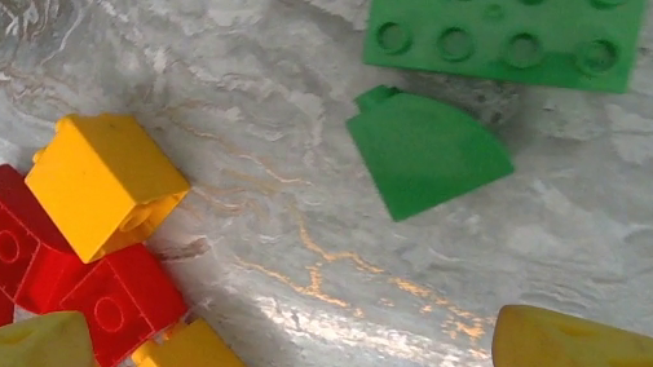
**Question:** Compared with the right side of the image, does the left side show less or more of the green plate at 506,17?
**Answer:** less

**Question:** In which direction, left or right, would the green plate at 506,17 travel across the frame if it were taken away from the middle?
**Answer:** right

